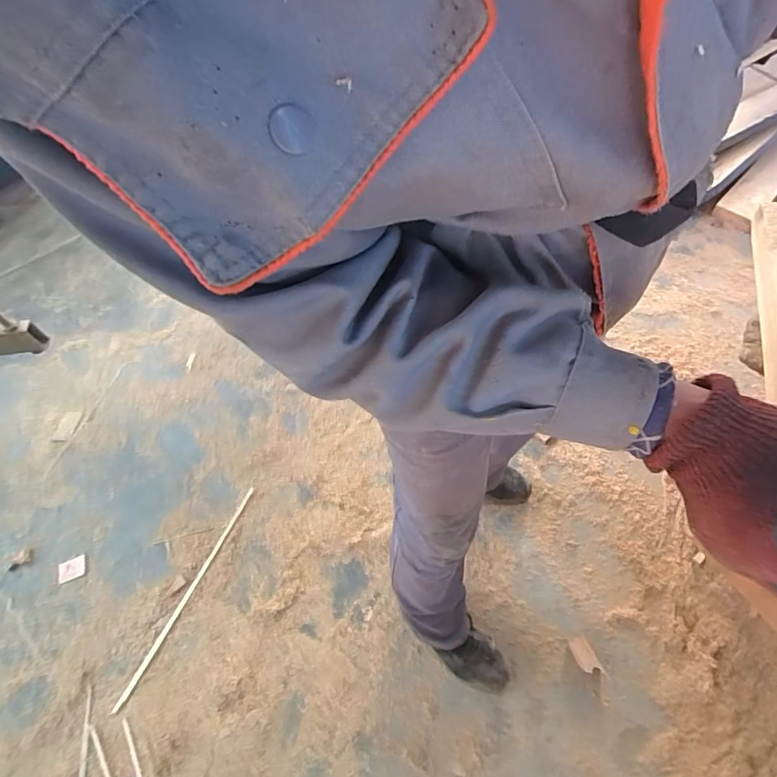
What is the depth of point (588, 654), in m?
1.049
